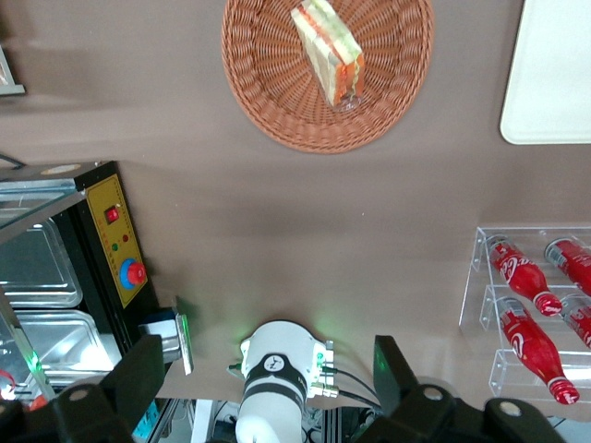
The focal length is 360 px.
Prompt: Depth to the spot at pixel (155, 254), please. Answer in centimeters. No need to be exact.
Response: The depth of the spot at pixel (155, 254) is 74 centimeters.

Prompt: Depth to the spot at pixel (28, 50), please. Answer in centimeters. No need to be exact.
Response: The depth of the spot at pixel (28, 50) is 59 centimeters.

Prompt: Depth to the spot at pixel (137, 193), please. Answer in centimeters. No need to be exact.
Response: The depth of the spot at pixel (137, 193) is 68 centimeters.

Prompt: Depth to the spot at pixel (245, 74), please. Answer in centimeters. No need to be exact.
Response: The depth of the spot at pixel (245, 74) is 54 centimeters.

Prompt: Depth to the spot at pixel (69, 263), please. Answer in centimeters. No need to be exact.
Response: The depth of the spot at pixel (69, 263) is 61 centimeters.

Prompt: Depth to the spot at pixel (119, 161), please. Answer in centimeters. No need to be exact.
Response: The depth of the spot at pixel (119, 161) is 66 centimeters.

